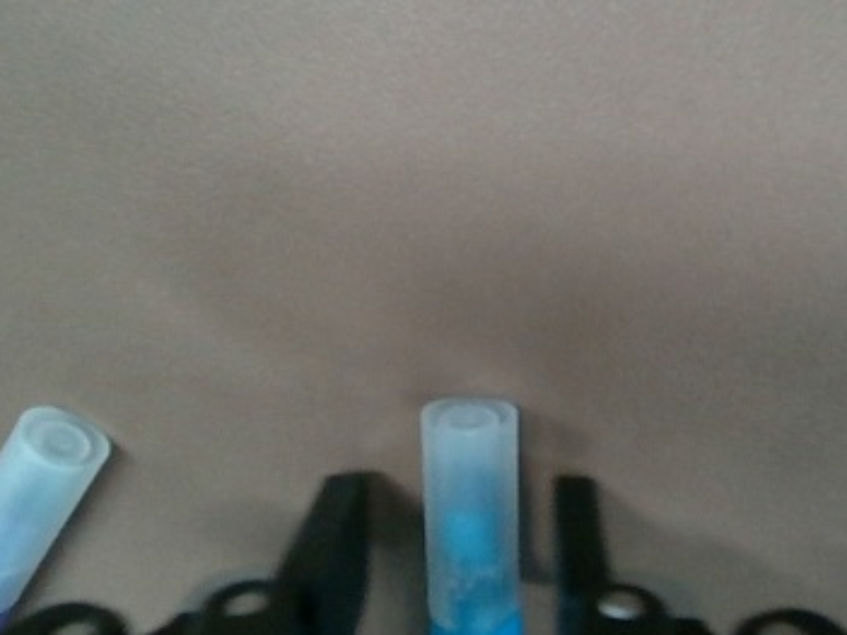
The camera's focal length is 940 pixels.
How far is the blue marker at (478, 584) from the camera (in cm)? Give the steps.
True span: about 1.5 cm
Edge pixels: (428, 586), (517, 584)
Span in pixels = sqrt((517 - 428)^2 + (586 - 584)^2) = 89 px
Depth = focal length * true span / span in pixels = 940 * 1.5 / 89 = 15.8 cm
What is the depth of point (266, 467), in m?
0.160
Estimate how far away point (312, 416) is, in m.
0.157
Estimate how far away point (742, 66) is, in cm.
14.1
